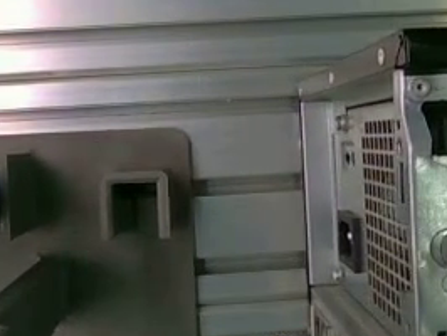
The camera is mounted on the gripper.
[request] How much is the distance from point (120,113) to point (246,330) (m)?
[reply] 0.127 m
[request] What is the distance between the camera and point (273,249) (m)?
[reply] 0.341 m
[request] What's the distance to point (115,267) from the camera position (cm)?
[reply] 33.3 cm
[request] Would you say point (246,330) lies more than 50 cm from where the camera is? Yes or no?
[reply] No
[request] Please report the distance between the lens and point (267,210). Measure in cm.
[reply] 34.0 cm
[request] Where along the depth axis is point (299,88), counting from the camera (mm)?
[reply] 329 mm
